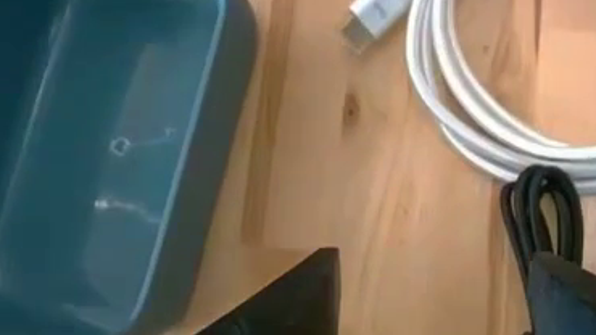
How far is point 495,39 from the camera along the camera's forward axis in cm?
23.2

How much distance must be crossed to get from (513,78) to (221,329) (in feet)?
0.647

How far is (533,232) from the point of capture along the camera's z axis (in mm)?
186

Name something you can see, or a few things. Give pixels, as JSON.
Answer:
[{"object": "black cable", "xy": [543, 203]}]

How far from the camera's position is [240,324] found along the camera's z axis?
0.243 ft

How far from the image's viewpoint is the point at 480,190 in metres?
0.221

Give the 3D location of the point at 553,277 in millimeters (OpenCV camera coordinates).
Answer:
(45, 19, 85)

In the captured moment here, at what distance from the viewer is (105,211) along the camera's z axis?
10.99 inches

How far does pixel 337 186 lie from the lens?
0.244 m

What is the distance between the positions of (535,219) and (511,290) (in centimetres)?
3.9

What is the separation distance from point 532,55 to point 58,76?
0.245m

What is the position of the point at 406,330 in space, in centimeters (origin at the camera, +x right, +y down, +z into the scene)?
(4.7, 7.1, 22.0)

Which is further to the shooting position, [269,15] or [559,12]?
[269,15]

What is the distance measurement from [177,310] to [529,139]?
172 mm

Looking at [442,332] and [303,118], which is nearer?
[442,332]

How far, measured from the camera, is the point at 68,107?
0.980 ft

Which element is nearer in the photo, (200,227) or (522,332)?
(522,332)

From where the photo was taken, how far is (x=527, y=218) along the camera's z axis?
7.41 inches
